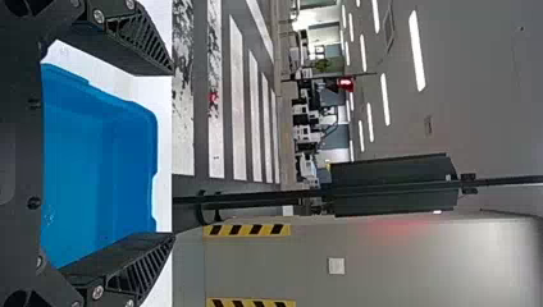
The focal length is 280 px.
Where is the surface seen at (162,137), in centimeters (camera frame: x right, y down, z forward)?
(-27.9, -3.7, 68.3)

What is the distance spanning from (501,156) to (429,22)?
220.5 centimetres

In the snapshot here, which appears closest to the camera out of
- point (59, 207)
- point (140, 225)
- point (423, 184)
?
point (59, 207)

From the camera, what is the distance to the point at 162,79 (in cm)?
70.5

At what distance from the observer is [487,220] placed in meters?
2.101

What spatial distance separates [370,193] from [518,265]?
1.397 metres

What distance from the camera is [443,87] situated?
11.173ft

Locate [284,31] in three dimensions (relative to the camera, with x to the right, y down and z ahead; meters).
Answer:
(0.252, -3.184, 7.272)

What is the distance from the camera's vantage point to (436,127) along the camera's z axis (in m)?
3.653

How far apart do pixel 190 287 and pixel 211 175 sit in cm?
104.2

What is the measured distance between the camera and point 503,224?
6.790 ft

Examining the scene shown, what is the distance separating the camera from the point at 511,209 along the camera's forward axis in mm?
2314

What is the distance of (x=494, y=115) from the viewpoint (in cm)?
252.6

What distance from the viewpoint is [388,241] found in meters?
2.222

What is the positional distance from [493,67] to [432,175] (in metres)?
1.685

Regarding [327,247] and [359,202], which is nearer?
[359,202]

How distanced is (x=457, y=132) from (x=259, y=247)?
100.72 inches

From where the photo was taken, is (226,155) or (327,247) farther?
(226,155)

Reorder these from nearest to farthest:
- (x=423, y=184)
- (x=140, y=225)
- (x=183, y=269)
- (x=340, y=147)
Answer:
(x=140, y=225)
(x=423, y=184)
(x=183, y=269)
(x=340, y=147)

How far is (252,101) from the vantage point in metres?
4.761

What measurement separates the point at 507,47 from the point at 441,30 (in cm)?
126.6

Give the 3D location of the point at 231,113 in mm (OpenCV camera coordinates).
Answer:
(-569, -507, 3591)
